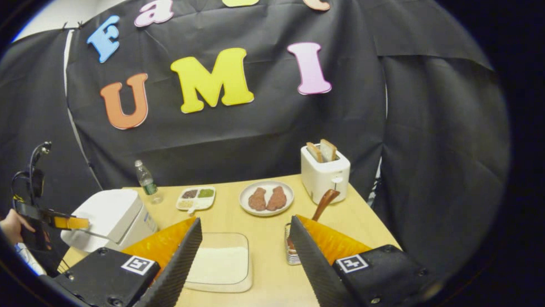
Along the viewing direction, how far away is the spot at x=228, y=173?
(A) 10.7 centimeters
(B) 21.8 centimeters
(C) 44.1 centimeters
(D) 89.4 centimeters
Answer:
D
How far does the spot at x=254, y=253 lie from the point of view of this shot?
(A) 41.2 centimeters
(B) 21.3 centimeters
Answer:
A
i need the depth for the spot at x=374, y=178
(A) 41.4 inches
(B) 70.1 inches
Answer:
A
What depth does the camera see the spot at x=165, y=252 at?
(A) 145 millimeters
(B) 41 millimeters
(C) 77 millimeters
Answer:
C
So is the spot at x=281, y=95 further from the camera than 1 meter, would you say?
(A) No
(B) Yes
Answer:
A
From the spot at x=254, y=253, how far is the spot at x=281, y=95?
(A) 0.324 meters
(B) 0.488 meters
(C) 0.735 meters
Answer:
C
